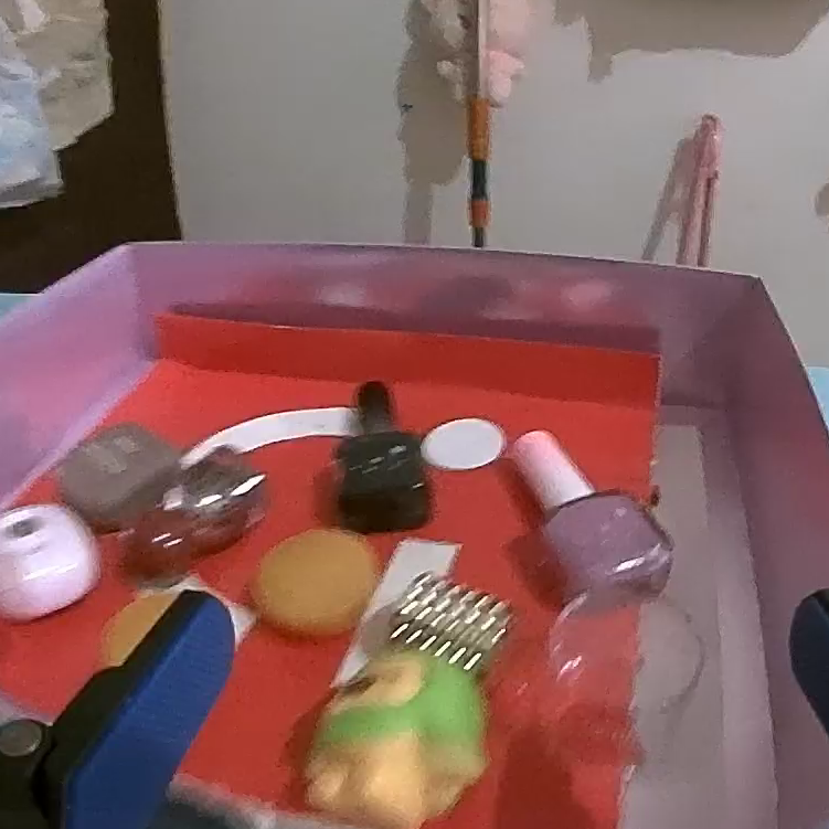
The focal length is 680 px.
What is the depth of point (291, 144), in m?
1.20
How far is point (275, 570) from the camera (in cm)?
19.6
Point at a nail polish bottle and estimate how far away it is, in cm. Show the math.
Pixel: (603, 540)
Endpoints: (544, 532), (634, 497)
Span in the image = √((634 - 544)² + (532 - 497)²) = 97 px
Real span ≈ 3.2 cm
Distance = focal length × real span / span in the image = 680 × 3.2 / 97 = 22.4 cm
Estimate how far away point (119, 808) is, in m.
0.06
